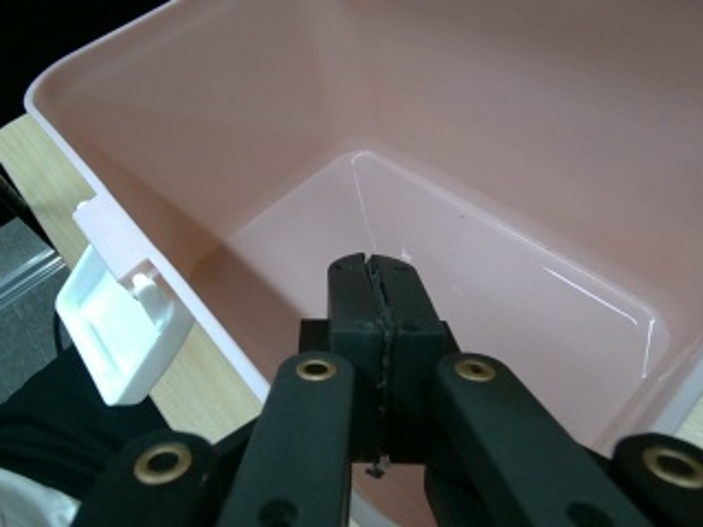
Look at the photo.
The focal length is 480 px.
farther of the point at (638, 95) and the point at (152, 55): The point at (152, 55)
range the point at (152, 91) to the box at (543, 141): 6.6 inches
